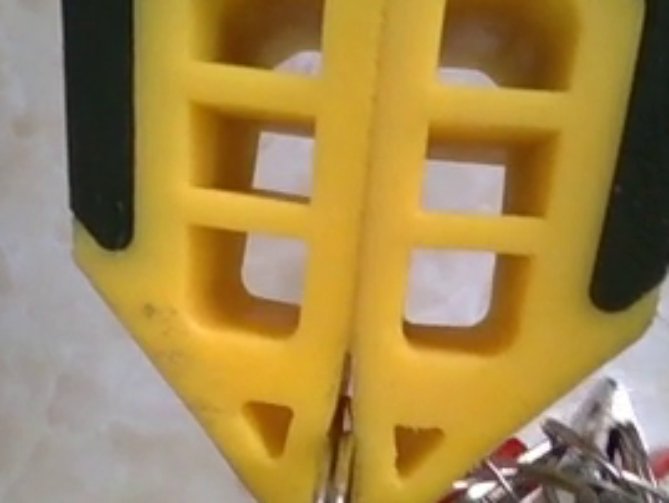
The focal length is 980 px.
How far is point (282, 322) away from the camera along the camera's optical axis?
9.1 cm

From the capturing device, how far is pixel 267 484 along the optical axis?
0.309 ft

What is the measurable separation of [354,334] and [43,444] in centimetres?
26.5

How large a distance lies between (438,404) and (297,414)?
0.043ft

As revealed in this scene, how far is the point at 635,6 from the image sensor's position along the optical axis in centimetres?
7.4

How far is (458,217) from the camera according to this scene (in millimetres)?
82

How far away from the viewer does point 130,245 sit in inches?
3.38

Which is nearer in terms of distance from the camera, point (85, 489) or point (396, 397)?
point (396, 397)

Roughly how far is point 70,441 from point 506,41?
0.28 m

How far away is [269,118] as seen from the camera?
8.2 cm

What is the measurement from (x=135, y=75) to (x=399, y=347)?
3.2 centimetres

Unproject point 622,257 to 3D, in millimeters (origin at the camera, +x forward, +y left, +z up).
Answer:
(81, -24, -1)

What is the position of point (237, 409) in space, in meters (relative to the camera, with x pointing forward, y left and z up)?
(0.091, 0.009, -0.015)

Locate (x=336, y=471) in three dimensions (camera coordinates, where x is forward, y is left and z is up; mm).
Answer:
(94, 0, -21)

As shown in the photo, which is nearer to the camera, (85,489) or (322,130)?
(322,130)

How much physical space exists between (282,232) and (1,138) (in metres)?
0.34

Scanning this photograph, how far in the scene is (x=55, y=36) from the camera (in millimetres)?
422

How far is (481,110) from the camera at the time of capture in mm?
78

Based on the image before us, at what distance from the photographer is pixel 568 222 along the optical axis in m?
0.08

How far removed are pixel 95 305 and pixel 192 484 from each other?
0.252 feet
